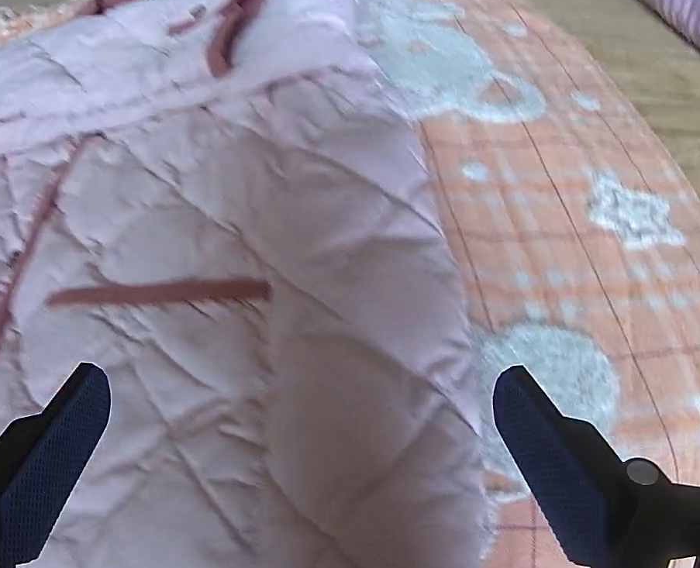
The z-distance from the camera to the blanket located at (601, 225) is 26 centimetres.
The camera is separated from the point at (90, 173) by 32 centimetres.
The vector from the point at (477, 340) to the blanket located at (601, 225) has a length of 11 centimetres.
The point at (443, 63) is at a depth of 38 centimetres.
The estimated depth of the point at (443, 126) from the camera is 33 centimetres.
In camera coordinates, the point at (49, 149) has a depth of 35 centimetres.
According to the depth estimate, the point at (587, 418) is 20 centimetres from the camera.
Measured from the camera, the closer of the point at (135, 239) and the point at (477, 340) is the point at (477, 340).
